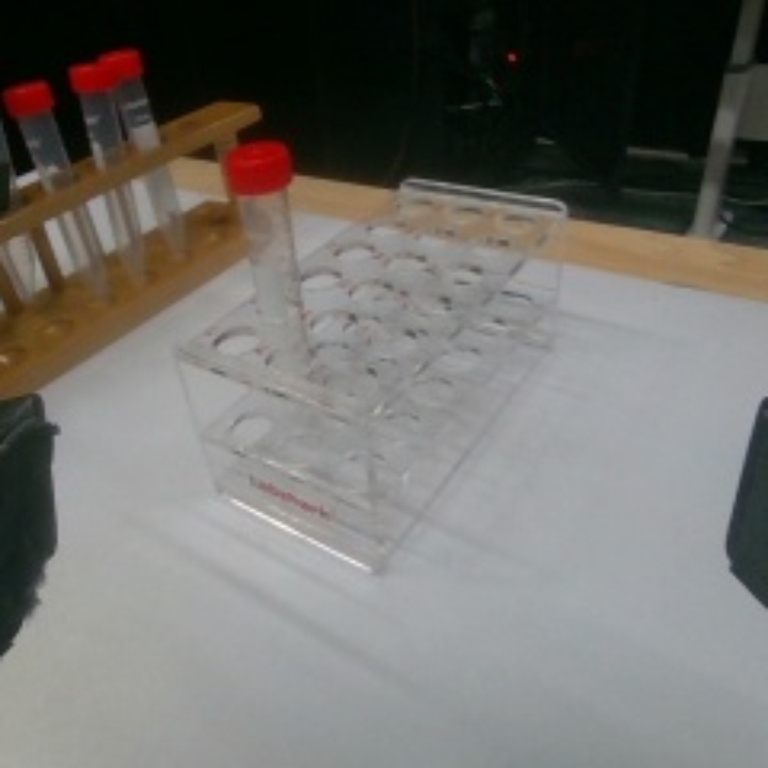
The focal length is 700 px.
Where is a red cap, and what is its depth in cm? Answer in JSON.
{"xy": [260, 158], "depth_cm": 21.7}
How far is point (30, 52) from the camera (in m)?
1.294
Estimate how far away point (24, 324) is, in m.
0.382
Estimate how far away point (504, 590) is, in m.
0.230
